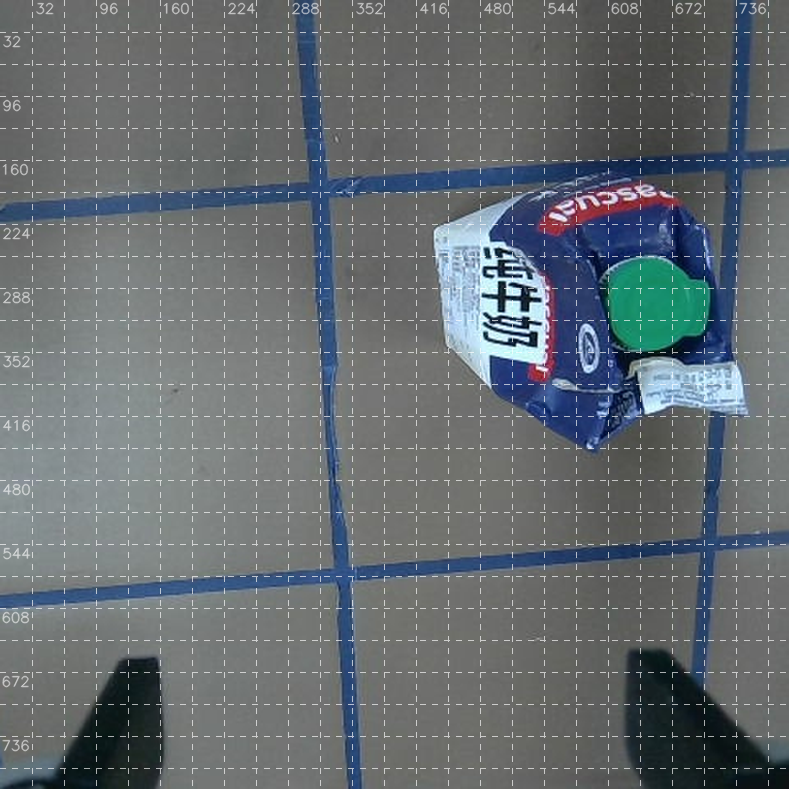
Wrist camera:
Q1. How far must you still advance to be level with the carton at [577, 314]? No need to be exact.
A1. Approx. 5 inches

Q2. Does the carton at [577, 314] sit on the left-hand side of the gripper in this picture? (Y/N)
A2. N

